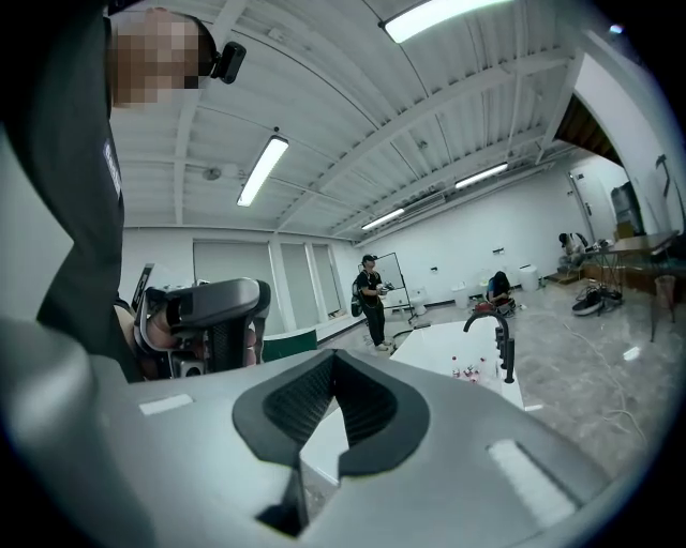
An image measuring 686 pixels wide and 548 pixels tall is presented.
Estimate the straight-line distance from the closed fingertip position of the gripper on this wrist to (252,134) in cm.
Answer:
221.8

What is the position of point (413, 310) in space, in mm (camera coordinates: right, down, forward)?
(2076, 1167, 4377)

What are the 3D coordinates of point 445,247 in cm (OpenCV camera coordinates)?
(299.2, -65.2, 417.7)

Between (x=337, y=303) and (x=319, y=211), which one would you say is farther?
(x=337, y=303)

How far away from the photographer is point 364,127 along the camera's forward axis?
1642 millimetres

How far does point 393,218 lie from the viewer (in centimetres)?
472.5

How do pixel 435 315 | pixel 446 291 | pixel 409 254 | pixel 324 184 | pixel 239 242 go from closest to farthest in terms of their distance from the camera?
1. pixel 324 184
2. pixel 239 242
3. pixel 435 315
4. pixel 446 291
5. pixel 409 254

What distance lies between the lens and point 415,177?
9.670 ft

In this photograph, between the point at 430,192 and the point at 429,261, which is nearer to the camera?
the point at 430,192

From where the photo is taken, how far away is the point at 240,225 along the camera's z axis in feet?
9.49

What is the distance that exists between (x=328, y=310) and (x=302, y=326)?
3.262 feet

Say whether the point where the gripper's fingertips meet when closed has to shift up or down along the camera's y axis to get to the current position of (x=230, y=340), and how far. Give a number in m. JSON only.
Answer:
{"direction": "down", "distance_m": 0.021}

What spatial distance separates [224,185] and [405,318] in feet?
16.19

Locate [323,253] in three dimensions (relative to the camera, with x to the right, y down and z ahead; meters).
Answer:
(-0.551, -0.538, 4.991)

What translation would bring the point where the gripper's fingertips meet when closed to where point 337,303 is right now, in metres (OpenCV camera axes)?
(-0.112, 0.963, 4.822)

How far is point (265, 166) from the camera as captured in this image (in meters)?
1.54

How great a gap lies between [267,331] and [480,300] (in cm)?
516.6

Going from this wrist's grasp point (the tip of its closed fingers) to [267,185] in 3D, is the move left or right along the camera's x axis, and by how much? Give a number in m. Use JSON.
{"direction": "left", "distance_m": 1.163}

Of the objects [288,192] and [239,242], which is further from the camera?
[239,242]

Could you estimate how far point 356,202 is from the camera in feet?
11.87

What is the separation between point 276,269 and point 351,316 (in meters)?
2.71

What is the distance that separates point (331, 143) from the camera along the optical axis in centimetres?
181.9

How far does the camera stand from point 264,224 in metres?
3.27

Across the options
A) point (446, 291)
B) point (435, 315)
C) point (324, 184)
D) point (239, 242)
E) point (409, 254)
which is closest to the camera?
point (324, 184)

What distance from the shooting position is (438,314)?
3.64 metres

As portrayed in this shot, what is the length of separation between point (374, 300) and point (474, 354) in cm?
176.9

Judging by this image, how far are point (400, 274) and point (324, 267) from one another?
220.5 centimetres
